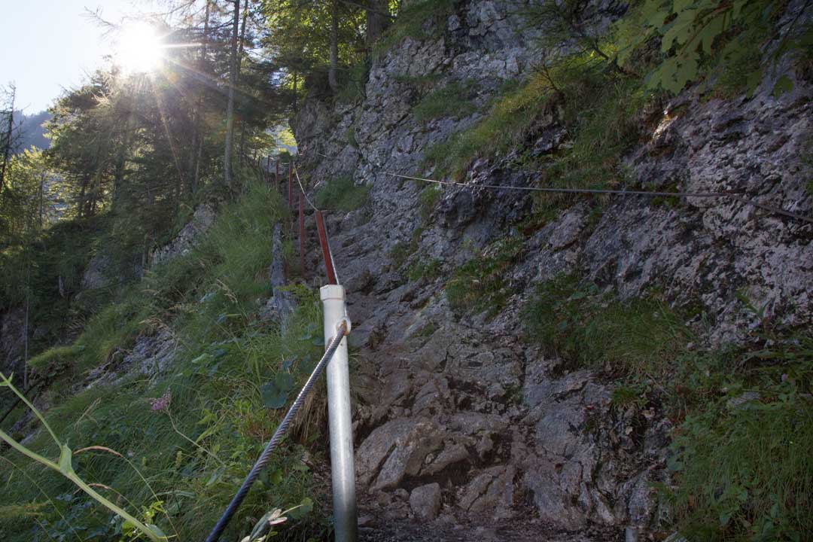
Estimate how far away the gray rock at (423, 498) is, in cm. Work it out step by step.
Edges: (428, 483), (428, 519)
True size ≈ 21.4 cm
Size in pixels = 519 − 483 = 36 px
Focal length ≈ 470 px
Depth = focal length × true size / size in pixels = 470 × 21.4 / 36 = 279.4 cm
